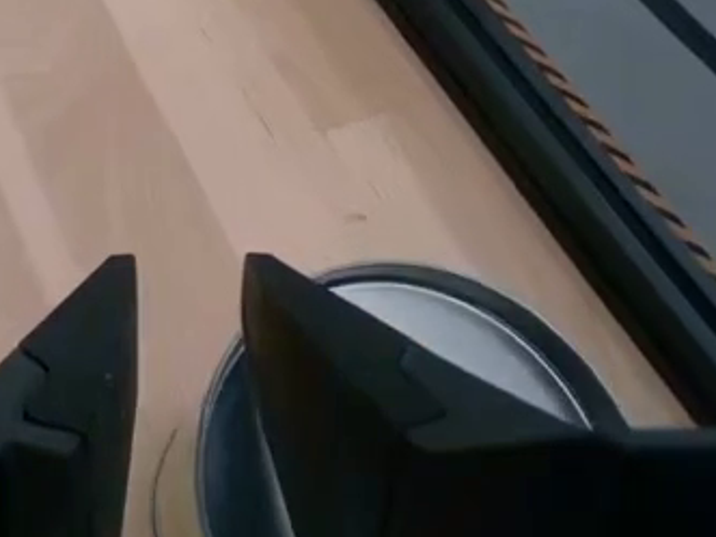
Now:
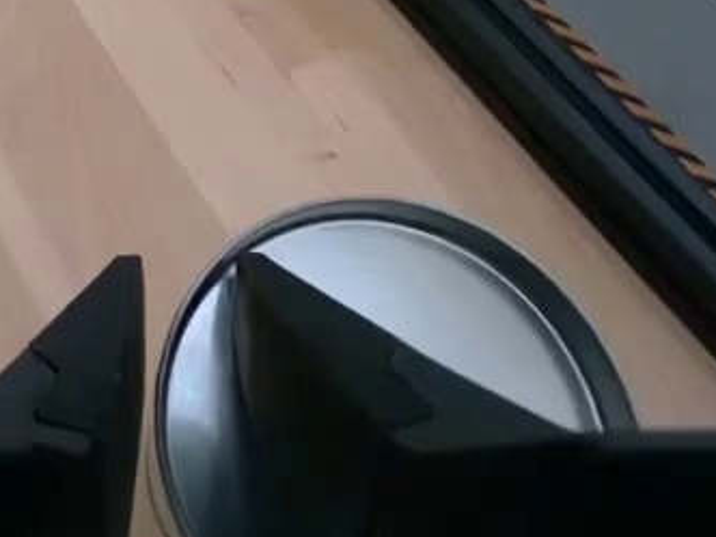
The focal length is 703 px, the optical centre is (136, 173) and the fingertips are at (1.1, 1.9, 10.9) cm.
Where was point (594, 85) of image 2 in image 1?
[612, 167]
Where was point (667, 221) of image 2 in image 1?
[676, 305]
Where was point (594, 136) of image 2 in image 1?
[611, 218]
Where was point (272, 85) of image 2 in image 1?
[308, 142]
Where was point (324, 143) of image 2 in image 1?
[355, 205]
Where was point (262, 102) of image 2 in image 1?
[297, 158]
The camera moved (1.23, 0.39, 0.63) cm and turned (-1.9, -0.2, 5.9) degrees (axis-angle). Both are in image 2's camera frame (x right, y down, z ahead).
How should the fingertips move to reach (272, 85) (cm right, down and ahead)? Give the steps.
Same point in image 1: (308, 142)
Lens distortion: small
Corrected for the turn = (308, 142) rotated by (1.9, 0.2, -5.9) degrees = (306, 101)
Parallax in x = 306 - 272 = 34 px
Pixels from centre = 306 - 136 = 170 px
Depth = (focal length × move right - pixels from centre × move ahead) / parallax = (703 × 1.23 - 170 × 0.63) / 34 = (864.69 - 107.1) / 34 = 757.59 / 34 = 22.3 cm
Right of the camera = (x - centre x) × depth / focal length = (272 - 136) × 22.3 / 703 = 4.3 cm
Down from the camera = (y - centre y) × depth / focal length = (85 - 173) × 22.3 / 703 = -2.8 cm
Offset = (right, down, depth) - fingertips = (4.3, -2.8, 22.3) - (1.1, 1.9, 10.9) = (3.2, -4.7, 11.4) cm
Between the fingers? no
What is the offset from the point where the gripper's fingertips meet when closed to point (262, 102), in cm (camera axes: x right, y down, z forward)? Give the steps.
Same point in image 1: (297, 158)
Lens distortion: small
Corrected for the turn = (297, 158) rotated by (1.9, 0.2, -5.9) degrees = (296, 118)
Parallax in x = 296 - 262 = 34 px
Pixels from centre = 296 - 136 = 160 px
Depth = (focal length × move right - pixels from centre × move ahead) / parallax = (703 × 1.23 - 160 × 0.63) / 34 = (864.69 - 100.8) / 34 = 763.89 / 34 = 22.5 cm
Right of the camera = (x - centre x) × depth / focal length = (262 - 136) × 22.5 / 703 = 4.0 cm
Down from the camera = (y - centre y) × depth / focal length = (102 - 173) × 22.5 / 703 = -2.3 cm
Offset = (right, down, depth) - fingertips = (4.0, -2.3, 22.5) - (1.1, 1.9, 10.9) = (2.9, -4.2, 11.6) cm
Between the fingers? no
